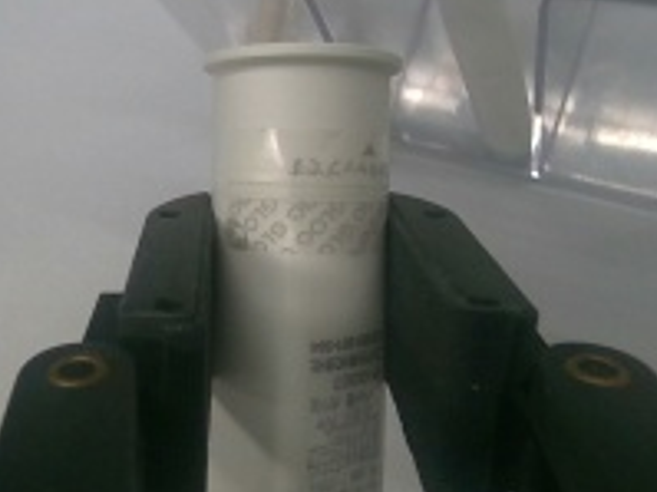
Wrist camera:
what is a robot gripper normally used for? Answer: it's used for grabbing, holding and moving objects.
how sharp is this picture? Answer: pretty blurry and low-res
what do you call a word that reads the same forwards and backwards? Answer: it's called a palindrome, like "level".
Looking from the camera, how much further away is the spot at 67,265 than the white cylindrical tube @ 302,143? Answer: About 133 mm further away.
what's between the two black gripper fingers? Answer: a white cylindrical tube with printing on it is between them.
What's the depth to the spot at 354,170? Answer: I'd say 83 mm.
